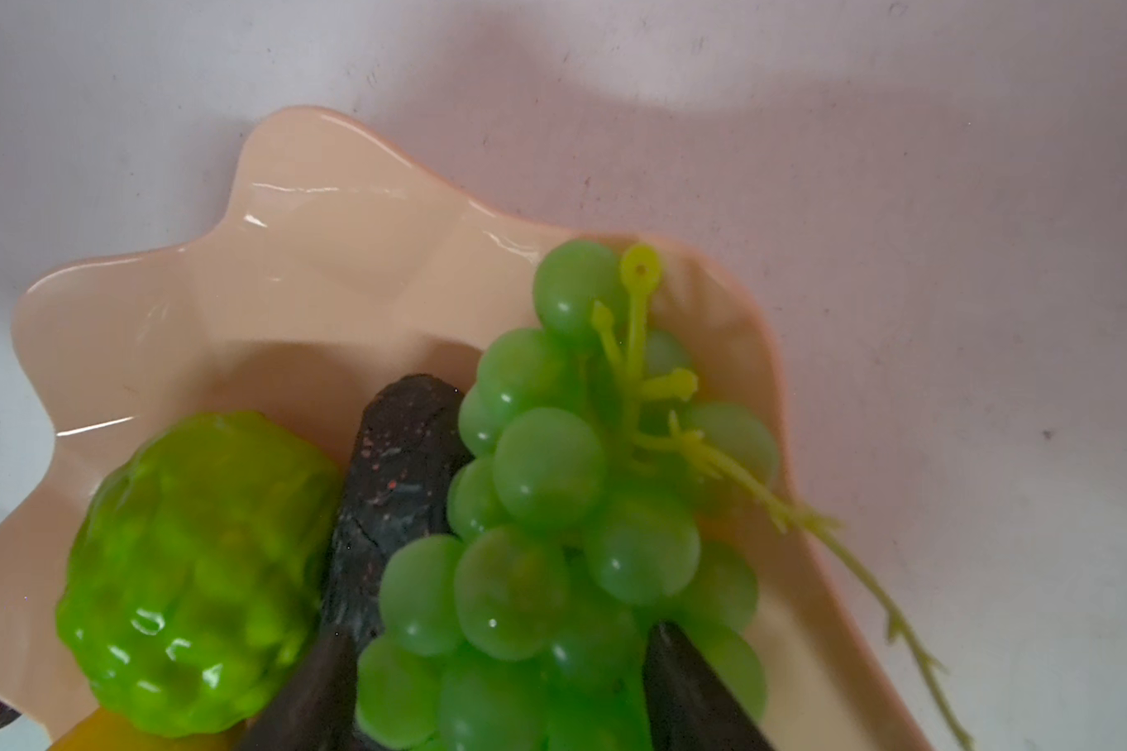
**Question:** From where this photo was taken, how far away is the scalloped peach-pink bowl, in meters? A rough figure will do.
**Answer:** Around 0.16 m.

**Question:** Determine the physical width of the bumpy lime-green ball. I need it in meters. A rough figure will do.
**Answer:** Around 0.06 m.

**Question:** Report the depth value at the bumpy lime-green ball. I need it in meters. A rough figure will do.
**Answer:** Around 0.13 m.

